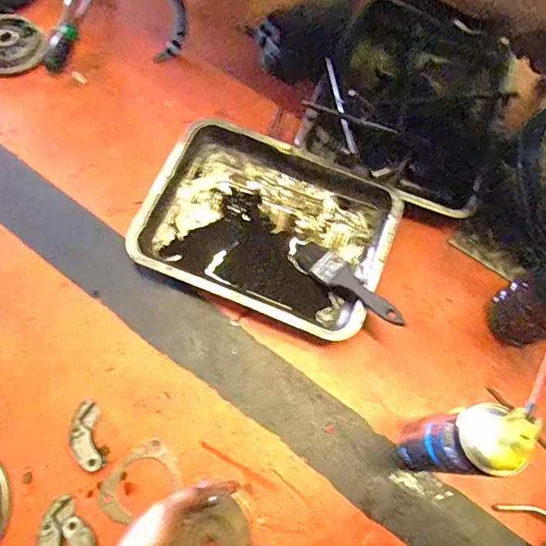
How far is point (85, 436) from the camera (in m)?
0.562
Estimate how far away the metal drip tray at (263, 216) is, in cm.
66.6
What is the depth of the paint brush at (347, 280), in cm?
63.0
